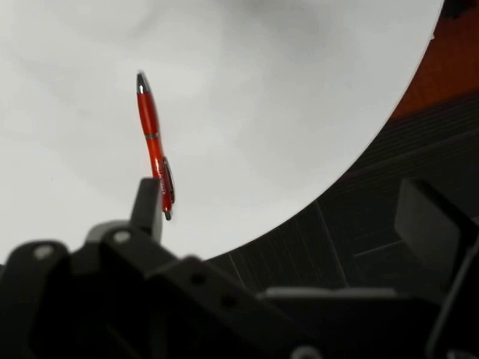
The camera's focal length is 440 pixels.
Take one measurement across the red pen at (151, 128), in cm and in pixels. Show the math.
Physical size ≈ 13.6 cm
Edges: (138, 71), (171, 213)
Size in pixels = sqrt((171 - 138)^2 + (213 - 71)^2) = 146 px
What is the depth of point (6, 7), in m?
0.357
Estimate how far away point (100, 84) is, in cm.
37.4
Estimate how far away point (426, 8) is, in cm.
34.5
